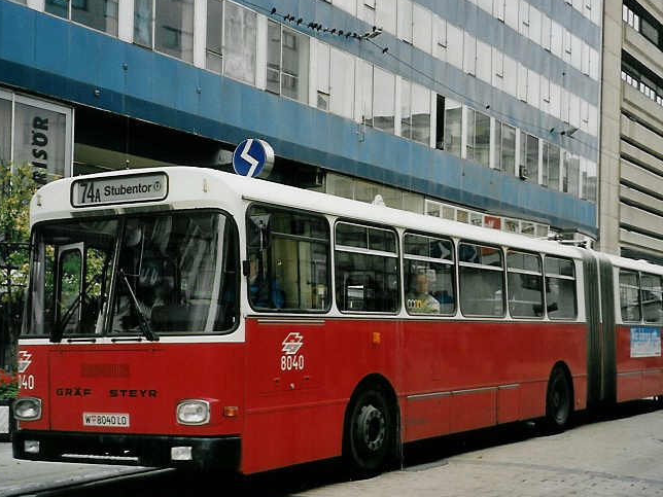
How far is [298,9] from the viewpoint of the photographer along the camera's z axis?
26.6 meters

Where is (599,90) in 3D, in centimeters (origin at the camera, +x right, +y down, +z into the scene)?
(1271, -752, 4915)

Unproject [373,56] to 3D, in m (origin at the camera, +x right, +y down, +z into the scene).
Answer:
(1.20, -5.51, 29.89)

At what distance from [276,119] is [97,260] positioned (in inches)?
656

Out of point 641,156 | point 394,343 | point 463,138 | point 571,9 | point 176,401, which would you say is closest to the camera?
point 176,401

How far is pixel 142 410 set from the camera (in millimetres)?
8910

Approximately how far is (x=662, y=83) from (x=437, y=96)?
3475cm

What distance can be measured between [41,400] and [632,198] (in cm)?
5183

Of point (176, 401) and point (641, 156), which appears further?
point (641, 156)

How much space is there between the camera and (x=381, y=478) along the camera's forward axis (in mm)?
10751

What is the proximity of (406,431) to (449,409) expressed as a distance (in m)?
1.31

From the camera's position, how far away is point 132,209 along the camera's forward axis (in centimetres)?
933

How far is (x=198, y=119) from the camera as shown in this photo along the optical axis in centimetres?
2318

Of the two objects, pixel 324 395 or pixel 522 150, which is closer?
pixel 324 395

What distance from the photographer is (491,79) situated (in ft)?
122

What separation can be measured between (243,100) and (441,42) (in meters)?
11.1

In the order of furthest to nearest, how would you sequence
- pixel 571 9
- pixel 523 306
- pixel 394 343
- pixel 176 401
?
pixel 571 9
pixel 523 306
pixel 394 343
pixel 176 401

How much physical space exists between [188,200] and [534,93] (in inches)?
1329

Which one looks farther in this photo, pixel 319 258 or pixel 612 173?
pixel 612 173

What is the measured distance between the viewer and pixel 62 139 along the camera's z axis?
20508mm

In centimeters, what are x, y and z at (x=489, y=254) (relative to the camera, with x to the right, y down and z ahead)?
(213, 8, 1400)

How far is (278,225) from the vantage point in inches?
377

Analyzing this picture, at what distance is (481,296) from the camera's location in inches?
540
